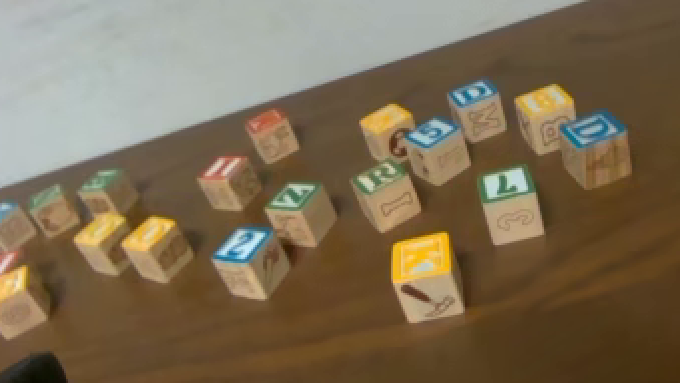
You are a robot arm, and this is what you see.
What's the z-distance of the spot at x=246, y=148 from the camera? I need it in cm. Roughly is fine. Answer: 57 centimeters
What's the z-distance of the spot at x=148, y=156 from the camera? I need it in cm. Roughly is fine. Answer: 62 centimeters
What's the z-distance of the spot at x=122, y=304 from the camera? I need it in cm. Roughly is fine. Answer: 44 centimeters
